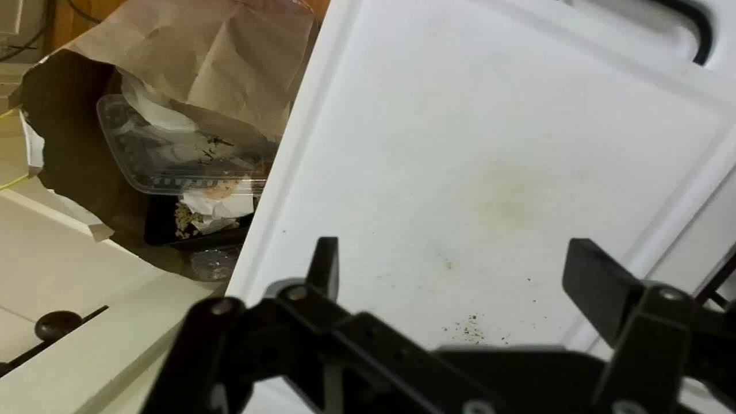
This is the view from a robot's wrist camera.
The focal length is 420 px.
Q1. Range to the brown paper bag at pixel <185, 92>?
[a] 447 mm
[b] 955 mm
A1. a

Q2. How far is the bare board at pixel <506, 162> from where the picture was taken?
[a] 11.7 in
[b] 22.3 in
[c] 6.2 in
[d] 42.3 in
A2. a

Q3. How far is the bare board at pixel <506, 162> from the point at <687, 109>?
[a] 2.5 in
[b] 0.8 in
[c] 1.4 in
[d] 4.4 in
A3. d

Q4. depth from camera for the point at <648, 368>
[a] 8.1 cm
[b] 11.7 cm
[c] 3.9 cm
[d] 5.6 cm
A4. a

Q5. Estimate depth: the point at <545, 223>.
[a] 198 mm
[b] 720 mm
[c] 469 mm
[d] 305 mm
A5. d

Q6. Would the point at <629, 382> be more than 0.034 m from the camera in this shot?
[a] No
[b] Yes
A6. b

